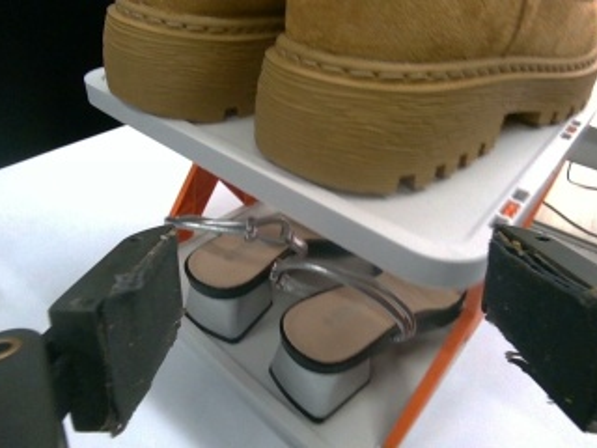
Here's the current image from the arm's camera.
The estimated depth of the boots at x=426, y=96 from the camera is 13.9 centimetres.
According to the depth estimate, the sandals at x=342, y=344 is 23.2 centimetres from the camera.
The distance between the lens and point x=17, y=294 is 31.8 centimetres.
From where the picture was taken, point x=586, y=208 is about 171.1 centimetres away.
